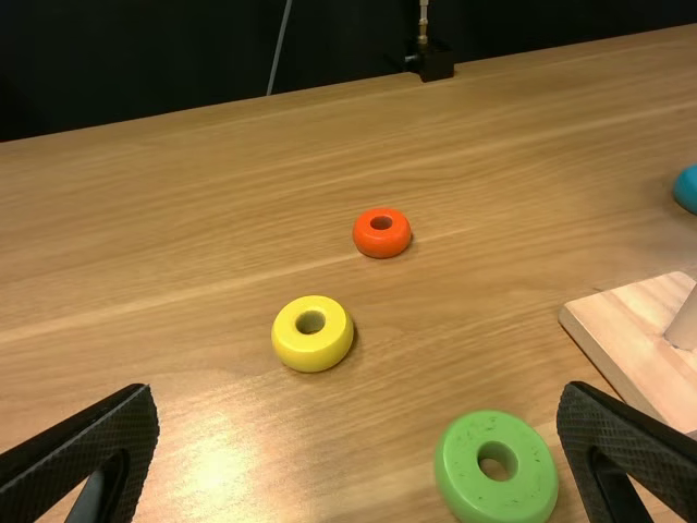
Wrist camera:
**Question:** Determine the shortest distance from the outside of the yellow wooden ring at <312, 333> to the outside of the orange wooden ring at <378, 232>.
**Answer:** About 6cm.

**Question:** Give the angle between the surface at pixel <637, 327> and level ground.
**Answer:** About 1°.

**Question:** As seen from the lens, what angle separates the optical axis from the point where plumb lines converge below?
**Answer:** About 48°.

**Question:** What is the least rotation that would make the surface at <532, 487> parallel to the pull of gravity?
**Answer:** About 89°.

